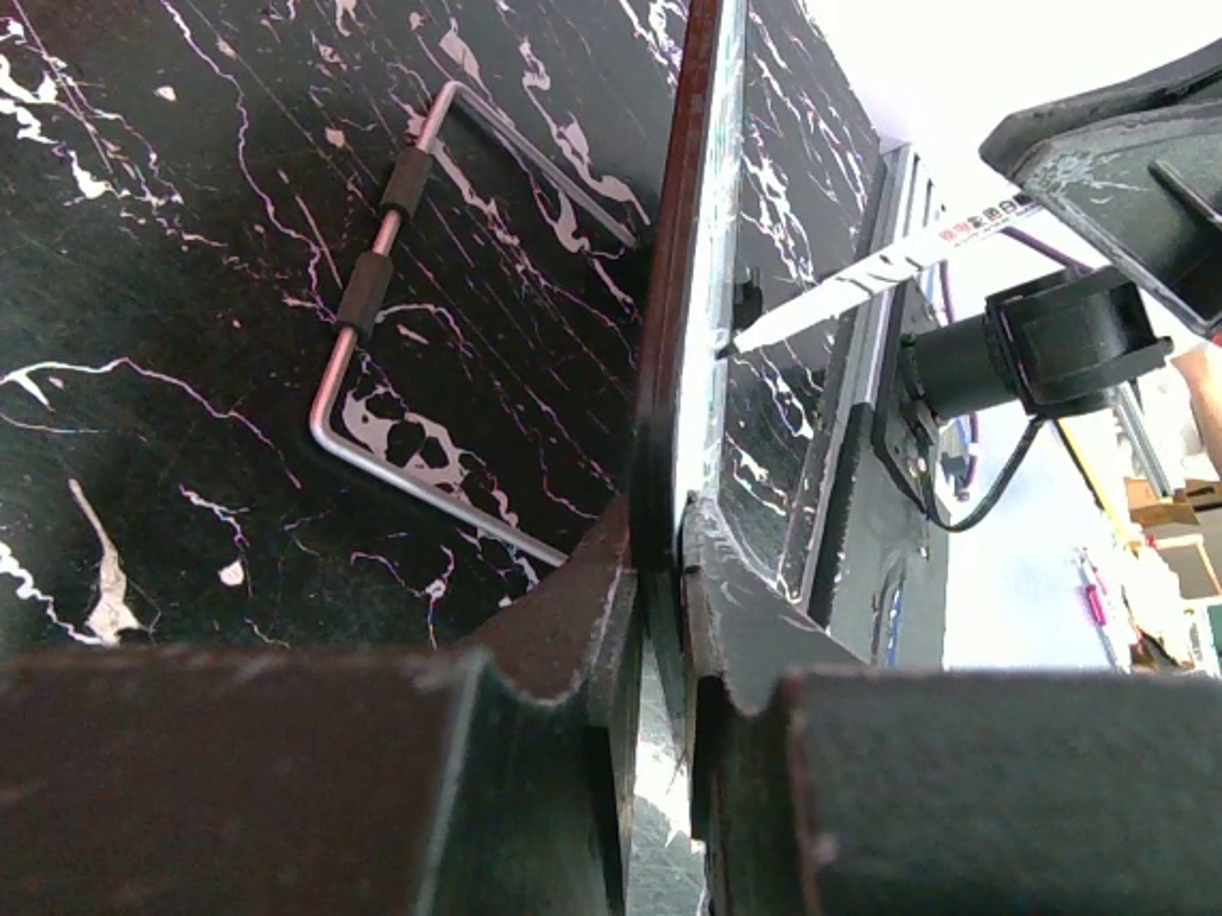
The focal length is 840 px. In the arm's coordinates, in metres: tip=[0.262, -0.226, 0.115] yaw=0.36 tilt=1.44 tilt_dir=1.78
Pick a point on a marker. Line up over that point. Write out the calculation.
Marker: pixel (902, 262)
Going straight down, the gripper lands at: (340, 615)
Error right in the image ≈ 0.072 m
Error up in the image ≈ 0.092 m
Image right, in the arm's axes = (cos(yaw), sin(yaw)) = (cos(0.36), sin(0.36)) = (0.936, 0.352)
Image up, in the arm's axes = (-sin(yaw), cos(yaw)) = (-0.352, 0.936)
Move = error right * image right + error up * image up = 0.072 * (0.936, 0.352) + 0.092 * (-0.352, 0.936) = (0.035, 0.111) m
New position = tip + move = (0.262, -0.226) + (0.035, 0.111) = (0.297, -0.115) m
Distance to move = sqrt(0.035^2 + 0.111^2) = 0.116 m
Lined up already (within 0.02 m)? 0.116 >= 0.02, so no
